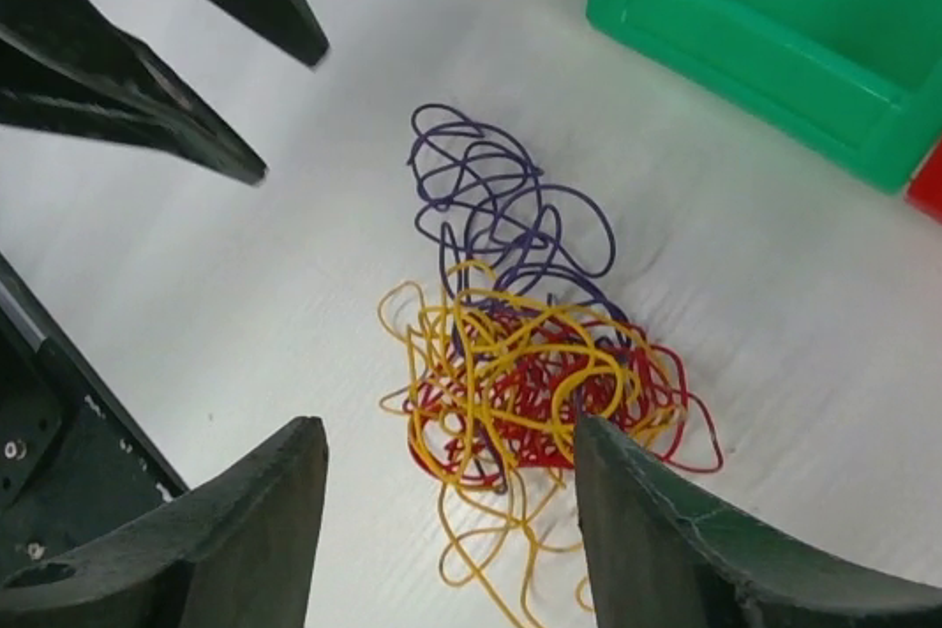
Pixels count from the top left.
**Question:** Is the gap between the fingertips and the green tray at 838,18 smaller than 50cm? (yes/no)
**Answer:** Yes.

